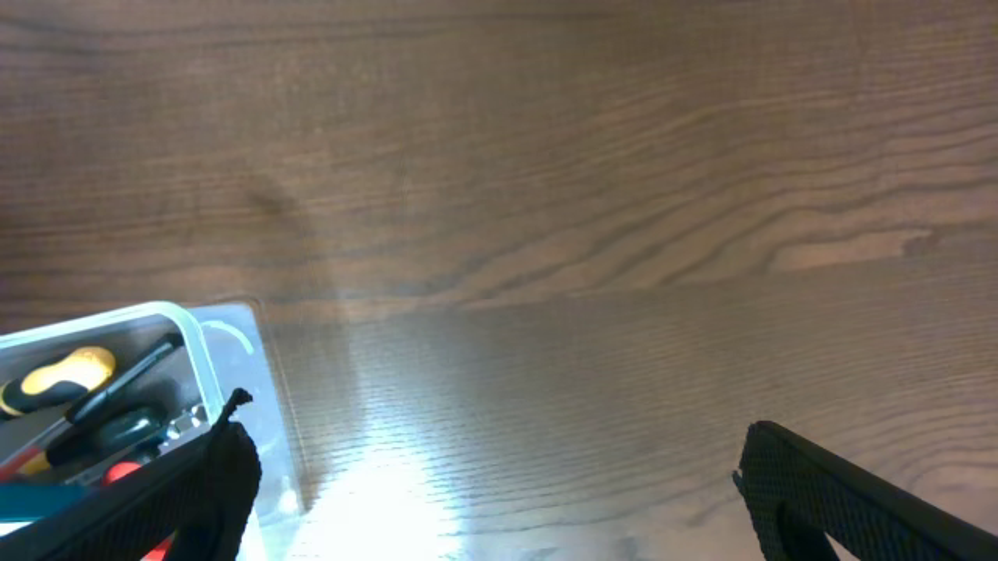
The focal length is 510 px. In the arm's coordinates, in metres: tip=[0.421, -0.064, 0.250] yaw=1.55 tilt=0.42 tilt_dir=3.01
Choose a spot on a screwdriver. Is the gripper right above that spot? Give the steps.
Screwdriver: at (64, 381)
Spot straight below the gripper: (477, 324)
Gap right in the picture ≈ -0.259 m
Gap up in the picture ≈ -0.035 m
Picture right, in the arm's axes = (cos(yaw), sin(yaw)) = (cos(1.55), sin(1.55)) = (0.021, 1.000)
Picture up, in the arm's axes = (-sin(yaw), cos(yaw)) = (-1.000, 0.021)
Move = gap right × picture right + gap up × picture up = -0.259 × (0.021, 1.000) + (-0.035) × (-1.000, 0.021) = (0.030, -0.260) m
Goal = tip + move = (0.421, -0.064) + (0.030, -0.260) = (0.451, -0.324) m
Length of the move = √(0.030² + (-0.260)²) = 0.262 m
Lined up (within 0.02 m)? 0.262 ≥ 0.02, so no
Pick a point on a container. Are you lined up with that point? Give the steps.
Container: at (223, 365)
Spot straight below the gripper: (477, 324)
Gap right in the picture ≈ -0.175 m
Gap up in the picture ≈ -0.031 m
Picture right, in the arm's axes = (cos(yaw), sin(yaw)) = (cos(1.55), sin(1.55)) = (0.021, 1.000)
Picture up, in the arm's axes = (-sin(yaw), cos(yaw)) = (-1.000, 0.021)
Move = gap right × picture right + gap up × picture up = -0.175 × (0.021, 1.000) + (-0.031) × (-1.000, 0.021) = (0.027, -0.176) m
Goal = tip + move = (0.421, -0.064) + (0.027, -0.176) = (0.448, -0.240) m
Length of the move = √(0.027² + (-0.176)²) = 0.178 m
Lined up (within 0.02 m)? 0.178 ≥ 0.02, so no
